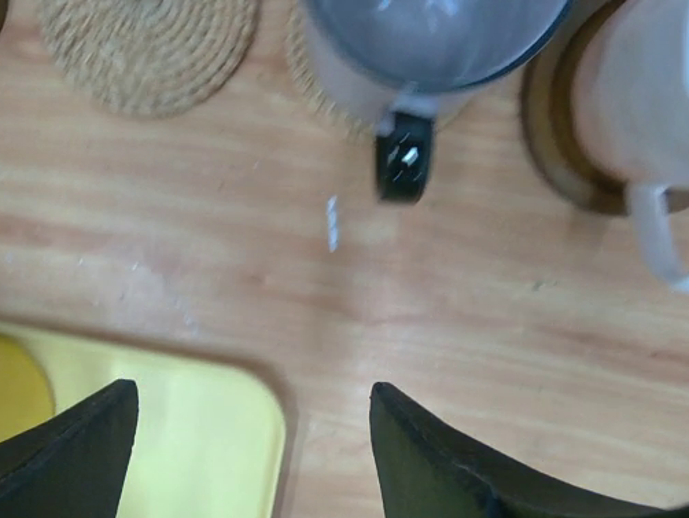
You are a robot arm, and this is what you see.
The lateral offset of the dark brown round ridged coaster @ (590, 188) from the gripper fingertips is 0.155 meters to the right.
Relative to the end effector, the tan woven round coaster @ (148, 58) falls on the left.
